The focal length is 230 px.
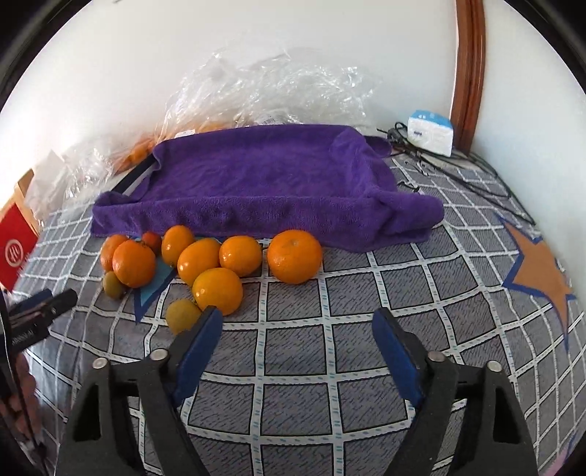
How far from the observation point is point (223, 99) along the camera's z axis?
1.185ft

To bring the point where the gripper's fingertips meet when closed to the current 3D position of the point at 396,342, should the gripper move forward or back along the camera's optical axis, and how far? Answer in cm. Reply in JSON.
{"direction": "back", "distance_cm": 5.2}

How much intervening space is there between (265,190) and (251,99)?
0.880ft

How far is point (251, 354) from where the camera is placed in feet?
0.414

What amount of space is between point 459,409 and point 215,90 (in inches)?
21.92

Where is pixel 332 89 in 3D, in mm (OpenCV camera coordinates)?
(62, -288, 330)

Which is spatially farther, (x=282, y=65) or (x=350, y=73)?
(x=282, y=65)

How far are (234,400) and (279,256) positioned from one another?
0.096 meters

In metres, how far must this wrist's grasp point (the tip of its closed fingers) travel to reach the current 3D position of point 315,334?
0.021

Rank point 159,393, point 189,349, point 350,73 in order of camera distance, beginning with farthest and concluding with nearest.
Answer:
point 350,73 → point 189,349 → point 159,393

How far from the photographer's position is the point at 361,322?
0.454 ft

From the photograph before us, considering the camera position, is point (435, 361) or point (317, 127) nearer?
point (435, 361)

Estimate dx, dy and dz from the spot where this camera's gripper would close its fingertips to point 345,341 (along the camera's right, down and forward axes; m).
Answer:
(0.029, 0.020, 0.001)

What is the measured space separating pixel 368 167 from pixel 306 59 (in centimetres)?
33.6

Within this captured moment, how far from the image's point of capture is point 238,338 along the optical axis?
0.440 feet

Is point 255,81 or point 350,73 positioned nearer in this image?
point 350,73

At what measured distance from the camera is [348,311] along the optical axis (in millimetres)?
145

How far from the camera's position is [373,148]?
0.971 ft

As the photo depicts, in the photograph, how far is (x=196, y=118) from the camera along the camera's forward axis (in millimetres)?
367

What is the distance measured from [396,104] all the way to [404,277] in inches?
18.11

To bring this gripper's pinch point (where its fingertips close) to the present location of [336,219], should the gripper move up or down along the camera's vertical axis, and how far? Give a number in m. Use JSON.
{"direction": "up", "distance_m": 0.059}

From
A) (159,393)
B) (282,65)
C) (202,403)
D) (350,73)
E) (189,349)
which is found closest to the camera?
(159,393)

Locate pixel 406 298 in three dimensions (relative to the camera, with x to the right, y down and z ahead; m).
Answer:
(0.078, 0.035, 0.145)

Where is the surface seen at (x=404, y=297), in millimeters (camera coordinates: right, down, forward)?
(77, 34, 147)

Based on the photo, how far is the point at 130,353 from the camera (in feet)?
0.390

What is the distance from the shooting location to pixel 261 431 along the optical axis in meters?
0.091

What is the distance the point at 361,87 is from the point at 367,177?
0.274m
